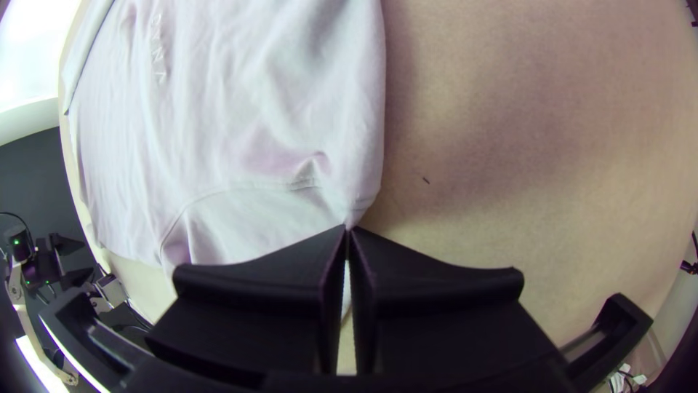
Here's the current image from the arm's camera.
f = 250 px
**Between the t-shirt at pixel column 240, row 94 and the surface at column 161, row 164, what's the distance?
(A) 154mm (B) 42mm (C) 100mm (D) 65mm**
C

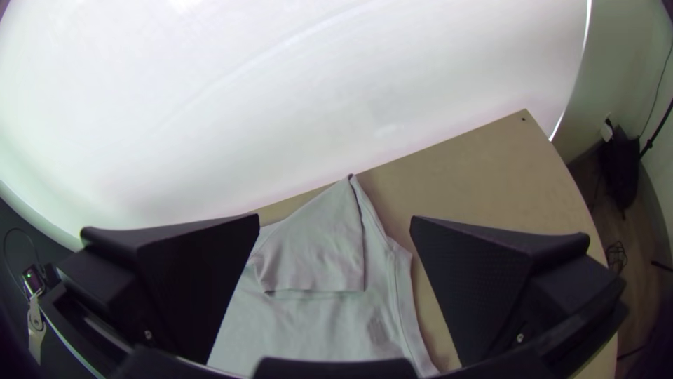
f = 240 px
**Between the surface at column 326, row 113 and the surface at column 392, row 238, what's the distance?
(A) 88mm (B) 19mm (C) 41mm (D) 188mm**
D

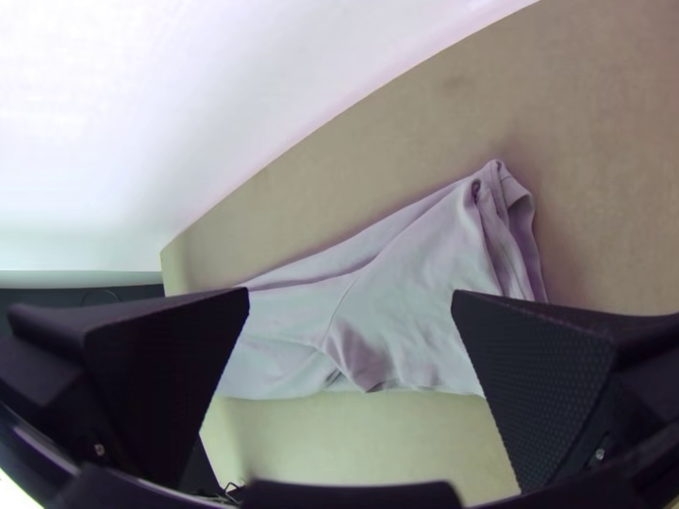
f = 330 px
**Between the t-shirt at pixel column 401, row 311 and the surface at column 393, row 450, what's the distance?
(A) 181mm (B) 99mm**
A

